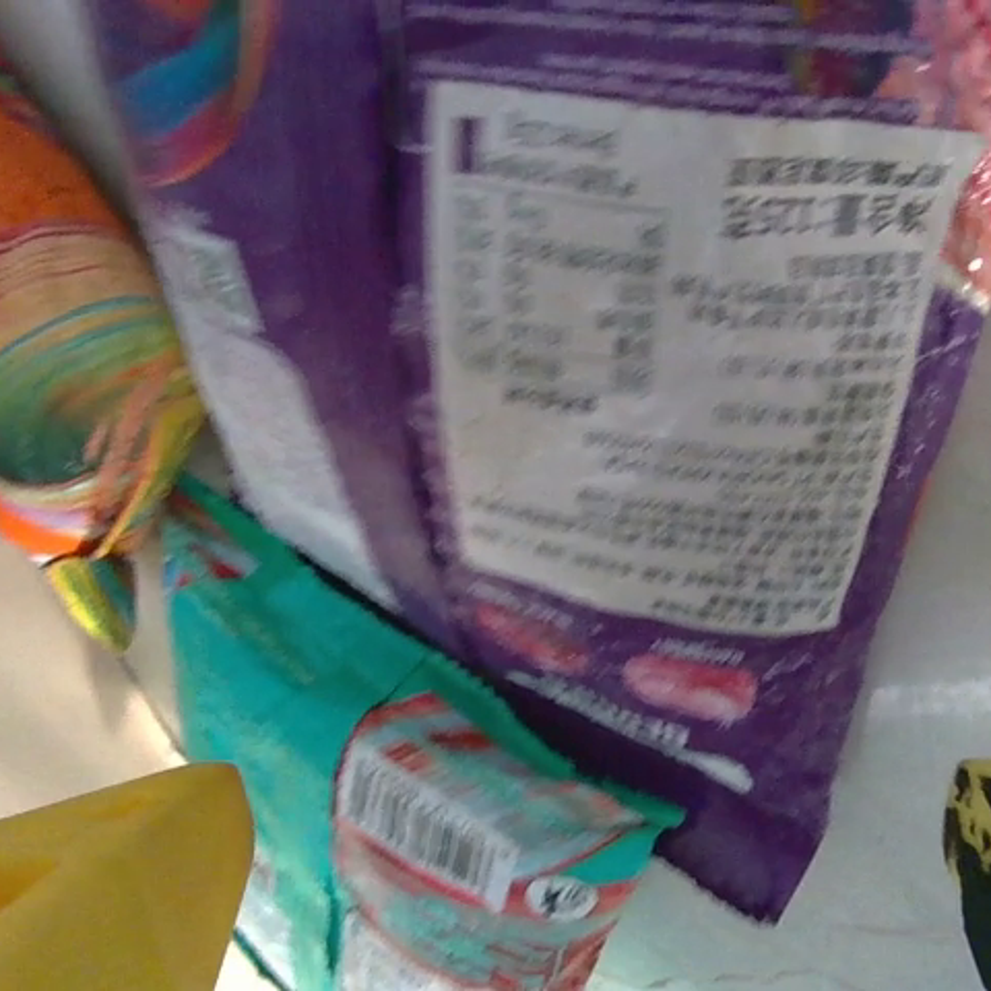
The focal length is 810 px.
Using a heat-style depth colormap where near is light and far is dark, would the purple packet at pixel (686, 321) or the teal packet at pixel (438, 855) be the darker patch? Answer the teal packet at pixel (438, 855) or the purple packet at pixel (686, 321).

the teal packet

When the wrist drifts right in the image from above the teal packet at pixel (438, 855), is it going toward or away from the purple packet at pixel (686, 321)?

toward

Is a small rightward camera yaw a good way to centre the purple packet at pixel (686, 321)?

yes

